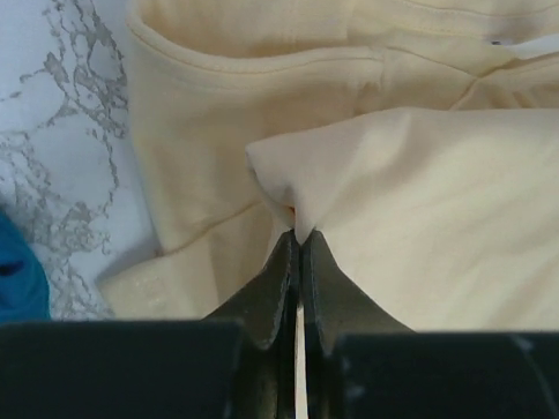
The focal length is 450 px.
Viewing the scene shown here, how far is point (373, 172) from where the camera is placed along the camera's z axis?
160 millimetres

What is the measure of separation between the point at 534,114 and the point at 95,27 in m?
0.167

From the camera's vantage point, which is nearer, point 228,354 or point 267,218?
point 228,354

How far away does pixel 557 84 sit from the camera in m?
0.209

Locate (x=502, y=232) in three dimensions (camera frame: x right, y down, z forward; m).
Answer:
(0.105, 0.011, 0.206)

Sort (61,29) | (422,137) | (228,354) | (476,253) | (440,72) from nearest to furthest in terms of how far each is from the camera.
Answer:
(228,354) → (61,29) → (422,137) → (440,72) → (476,253)

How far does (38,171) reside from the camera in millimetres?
150

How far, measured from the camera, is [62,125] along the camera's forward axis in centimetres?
14.7

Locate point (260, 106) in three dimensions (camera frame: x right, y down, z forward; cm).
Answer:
(-0.7, -3.7, 16.0)

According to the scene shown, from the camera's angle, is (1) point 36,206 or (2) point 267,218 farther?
(2) point 267,218

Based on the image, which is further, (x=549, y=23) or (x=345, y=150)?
(x=549, y=23)

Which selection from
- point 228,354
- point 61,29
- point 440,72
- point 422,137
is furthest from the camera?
point 440,72

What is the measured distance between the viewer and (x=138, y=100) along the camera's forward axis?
0.486 feet

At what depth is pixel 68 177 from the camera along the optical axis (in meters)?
0.154

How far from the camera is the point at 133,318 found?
0.179m

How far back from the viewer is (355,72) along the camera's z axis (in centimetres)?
16.8

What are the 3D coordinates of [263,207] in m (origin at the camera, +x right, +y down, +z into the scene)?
(-0.006, -0.001, 0.173)

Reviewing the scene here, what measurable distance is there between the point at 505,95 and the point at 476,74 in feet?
0.062

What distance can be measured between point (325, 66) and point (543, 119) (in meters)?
0.095

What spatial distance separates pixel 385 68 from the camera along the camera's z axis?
17.5cm

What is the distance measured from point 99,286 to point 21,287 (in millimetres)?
37

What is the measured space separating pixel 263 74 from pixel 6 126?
0.082 metres
